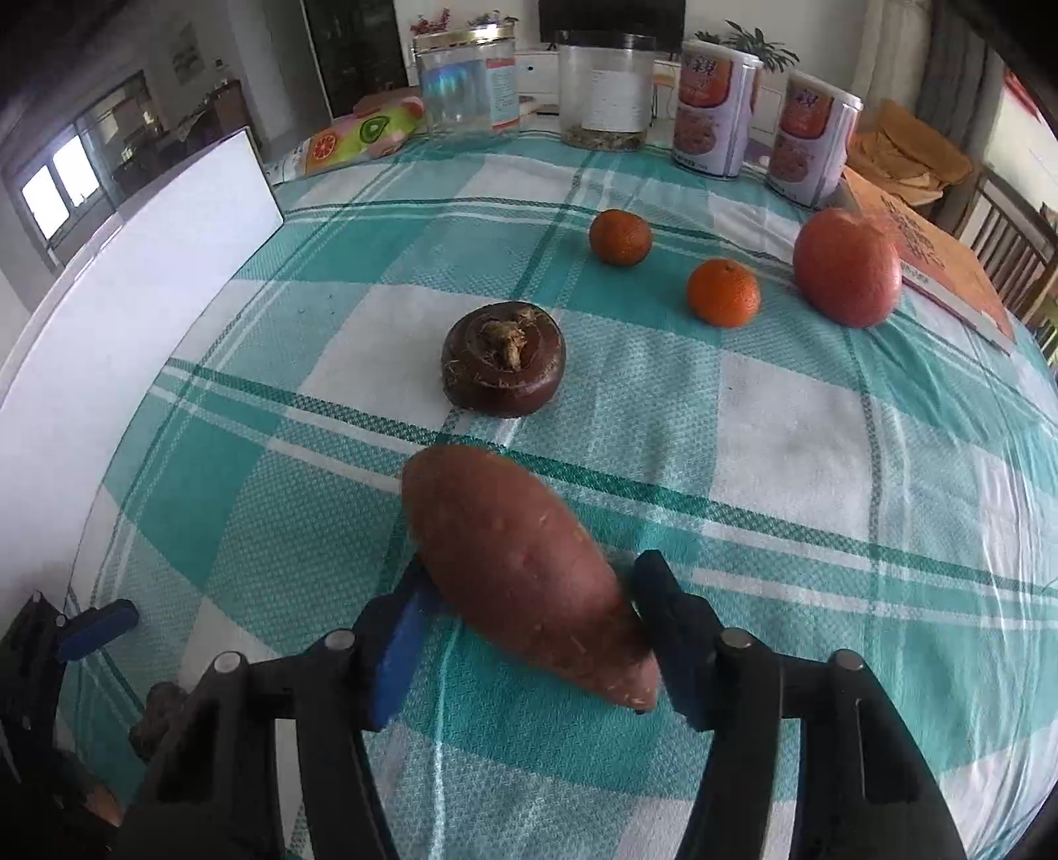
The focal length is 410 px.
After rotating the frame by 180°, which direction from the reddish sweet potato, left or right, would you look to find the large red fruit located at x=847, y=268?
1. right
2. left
2
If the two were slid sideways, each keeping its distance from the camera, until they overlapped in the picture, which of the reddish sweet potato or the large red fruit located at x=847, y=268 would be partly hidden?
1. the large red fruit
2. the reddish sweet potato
1
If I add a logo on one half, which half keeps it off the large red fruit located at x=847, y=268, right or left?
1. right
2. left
2
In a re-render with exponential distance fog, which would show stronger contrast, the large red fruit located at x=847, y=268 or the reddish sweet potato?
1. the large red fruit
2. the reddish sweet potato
2
